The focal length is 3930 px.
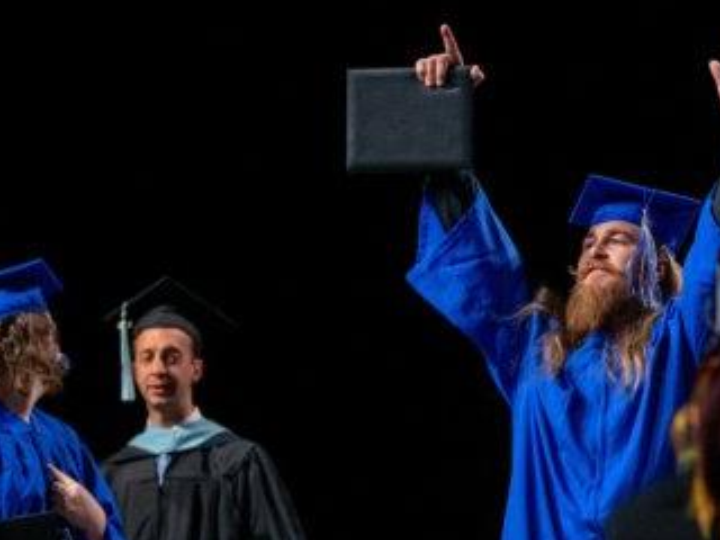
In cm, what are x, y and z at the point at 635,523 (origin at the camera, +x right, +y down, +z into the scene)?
(43, 39, 613)

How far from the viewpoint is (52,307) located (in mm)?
14805

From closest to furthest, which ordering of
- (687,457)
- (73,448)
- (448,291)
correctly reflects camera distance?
(687,457) → (448,291) → (73,448)

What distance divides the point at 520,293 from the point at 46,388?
2.02m

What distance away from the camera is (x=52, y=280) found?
10740 millimetres

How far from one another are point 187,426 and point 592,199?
2847mm

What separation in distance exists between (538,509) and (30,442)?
7.25ft

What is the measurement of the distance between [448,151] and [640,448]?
828 millimetres

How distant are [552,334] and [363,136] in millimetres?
625

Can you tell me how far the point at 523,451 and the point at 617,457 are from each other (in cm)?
35

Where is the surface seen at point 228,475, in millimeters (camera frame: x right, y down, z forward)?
(-378, 592, 11303)

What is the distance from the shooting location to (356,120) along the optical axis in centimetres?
845

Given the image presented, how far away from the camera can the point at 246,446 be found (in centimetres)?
1141

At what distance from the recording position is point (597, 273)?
8.63m

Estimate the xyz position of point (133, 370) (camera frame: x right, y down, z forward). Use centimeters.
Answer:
(-68, 30, 1179)

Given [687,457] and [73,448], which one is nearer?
[687,457]

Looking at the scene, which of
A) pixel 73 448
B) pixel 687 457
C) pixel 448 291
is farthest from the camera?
pixel 73 448

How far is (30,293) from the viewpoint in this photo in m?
10.6

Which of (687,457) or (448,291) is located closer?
(687,457)

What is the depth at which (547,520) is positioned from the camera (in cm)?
826

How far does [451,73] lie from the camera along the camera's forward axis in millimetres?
8430

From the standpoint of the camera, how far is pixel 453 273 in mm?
8652
